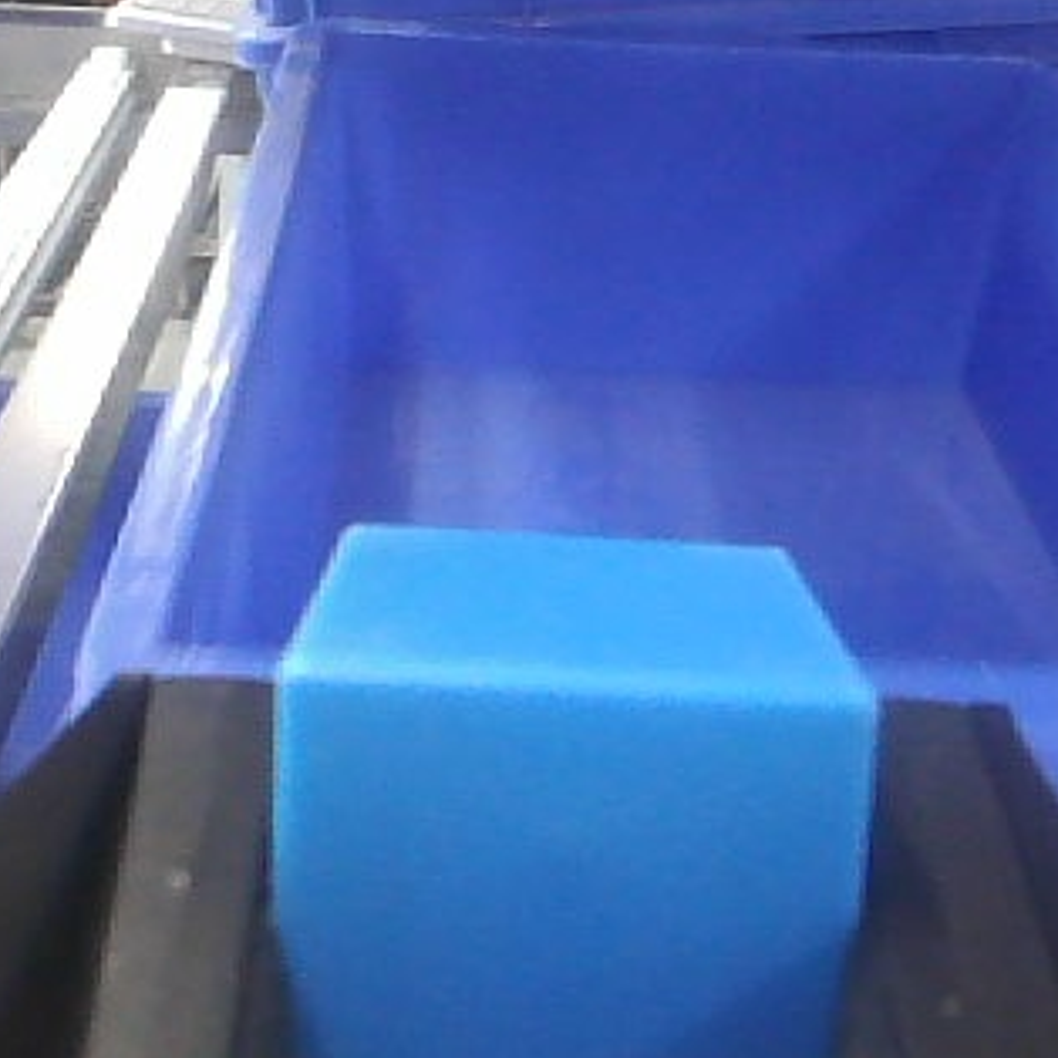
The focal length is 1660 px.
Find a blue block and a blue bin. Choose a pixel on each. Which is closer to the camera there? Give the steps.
Blue block: pixel (581, 884), depth ≈ 9.7 cm
Blue bin: pixel (823, 443), depth ≈ 77.6 cm
Depths: 9.7 < 77.6
Closer to the camera: blue block
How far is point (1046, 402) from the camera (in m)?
0.71
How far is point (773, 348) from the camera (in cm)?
81.3
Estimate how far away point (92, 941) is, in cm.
8.9
